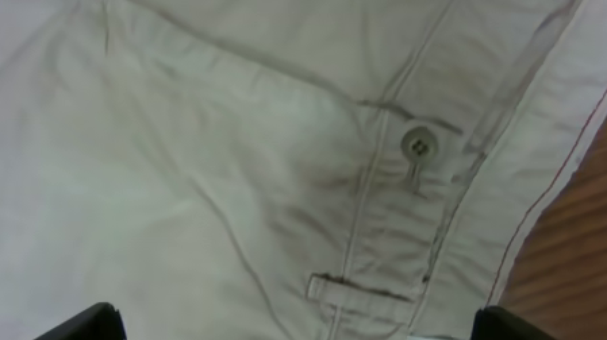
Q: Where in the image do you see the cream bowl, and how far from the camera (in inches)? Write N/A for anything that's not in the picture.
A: N/A
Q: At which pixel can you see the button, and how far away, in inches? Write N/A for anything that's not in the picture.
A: <417, 142>, 8.9 inches
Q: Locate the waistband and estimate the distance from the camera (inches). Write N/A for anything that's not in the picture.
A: <544, 132>, 8.5 inches
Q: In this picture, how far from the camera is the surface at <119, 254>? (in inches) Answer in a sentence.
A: The surface at <119, 254> appears at a camera distance of 10.3 inches.
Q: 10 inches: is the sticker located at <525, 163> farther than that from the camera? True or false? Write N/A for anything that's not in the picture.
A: N/A
